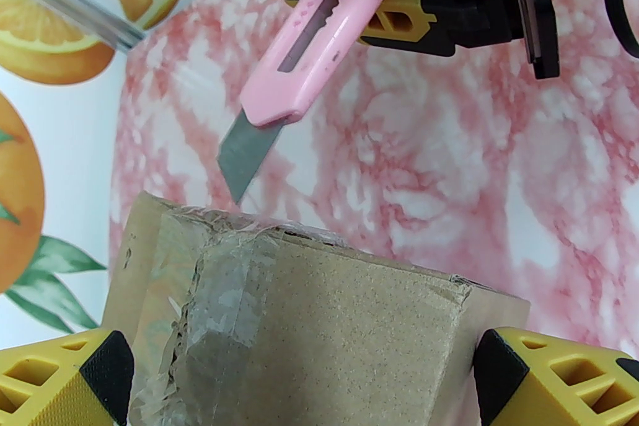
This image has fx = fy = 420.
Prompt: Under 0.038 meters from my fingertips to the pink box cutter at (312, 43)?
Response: no

